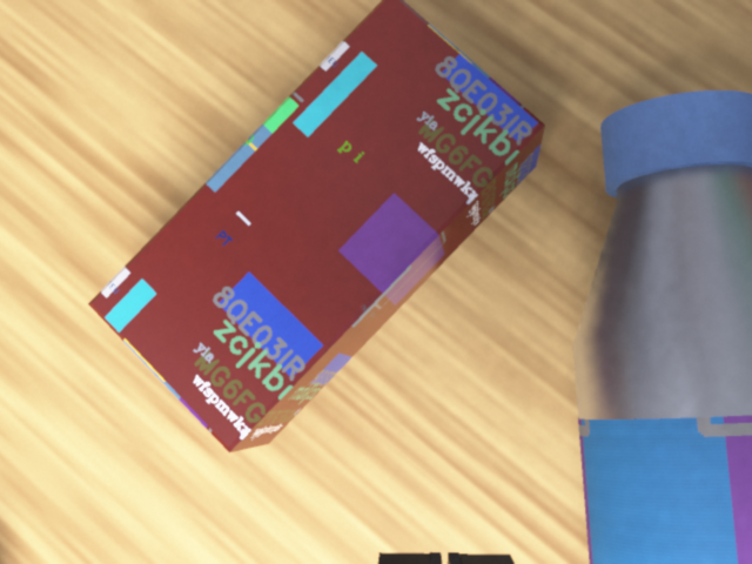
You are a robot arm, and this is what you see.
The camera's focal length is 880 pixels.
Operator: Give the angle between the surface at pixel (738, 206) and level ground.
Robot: Approximately 28°.
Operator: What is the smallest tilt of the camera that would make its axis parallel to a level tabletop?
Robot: Approximately 80°.
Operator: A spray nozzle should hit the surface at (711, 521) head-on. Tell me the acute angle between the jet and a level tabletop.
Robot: Approximately 75°.
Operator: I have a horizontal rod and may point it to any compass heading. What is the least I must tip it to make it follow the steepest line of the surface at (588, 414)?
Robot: Approximately 75°.
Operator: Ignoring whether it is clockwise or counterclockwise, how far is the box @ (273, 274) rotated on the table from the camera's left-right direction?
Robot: Approximately 46°.
